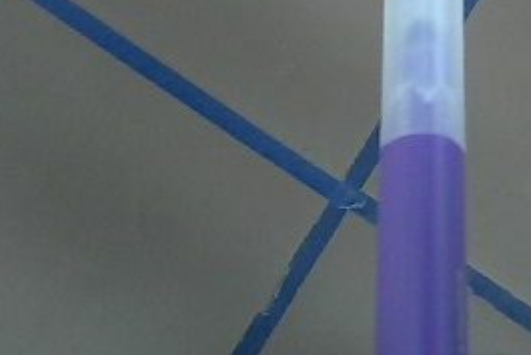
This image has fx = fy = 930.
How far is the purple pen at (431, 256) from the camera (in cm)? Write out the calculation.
Physical size ≈ 1.6 cm
Edge pixels: (378, 257), (466, 256)
Size in pixels = √((466 - 378)² + (257 - 256)²) = 88 px
Depth = focal length · physical size / size in pixels = 930 · 1.6 / 88 = 16.9 cm
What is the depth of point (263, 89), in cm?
42.7
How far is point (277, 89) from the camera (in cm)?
42.8
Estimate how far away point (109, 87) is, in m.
0.412
